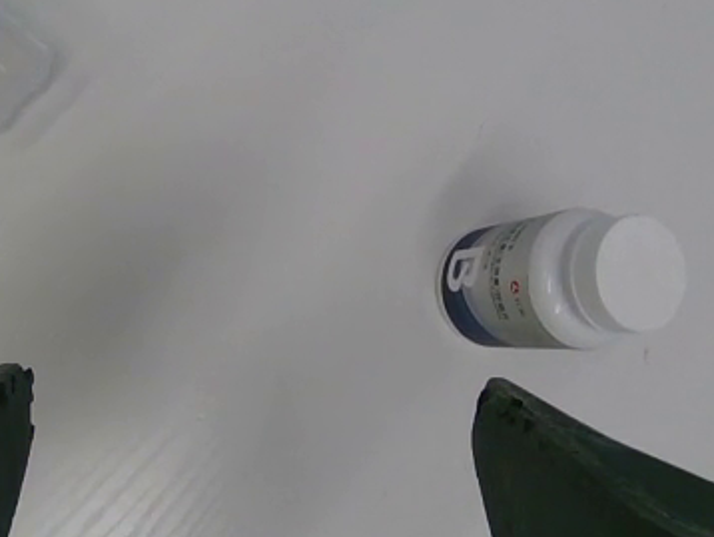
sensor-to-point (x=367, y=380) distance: 31.3 cm
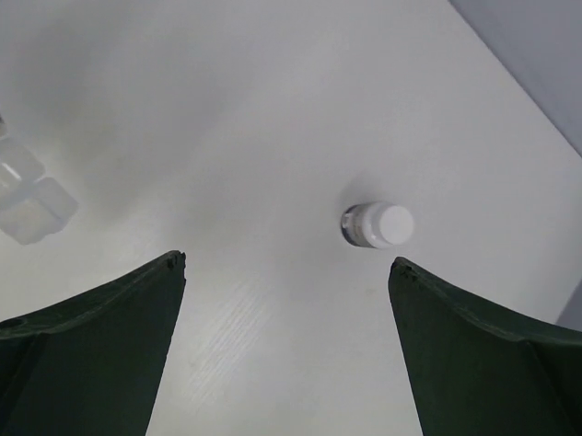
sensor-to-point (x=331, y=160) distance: 42.6 cm
